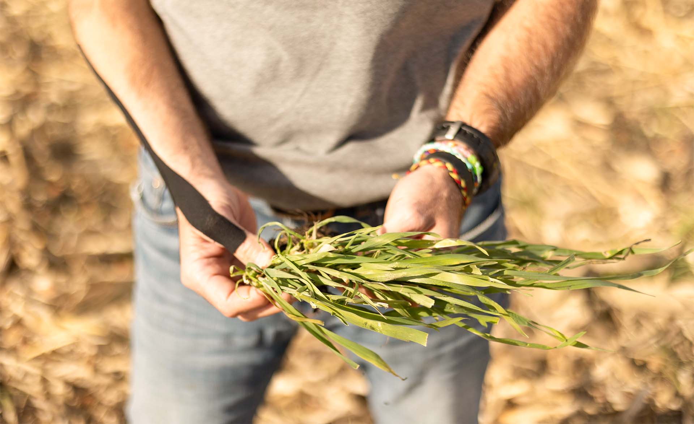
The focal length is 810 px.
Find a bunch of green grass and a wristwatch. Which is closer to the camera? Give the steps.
Bunch of green grass: at (418, 282), depth ≈ 71.1 cm
Wristwatch: at (475, 145), depth ≈ 80.3 cm
Comparison: 71.1 < 80.3
Closer: bunch of green grass
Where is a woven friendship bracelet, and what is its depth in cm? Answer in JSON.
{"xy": [456, 152], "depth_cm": 79.5}
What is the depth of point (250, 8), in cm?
78.0
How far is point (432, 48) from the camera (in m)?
0.828
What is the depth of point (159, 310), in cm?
90.9
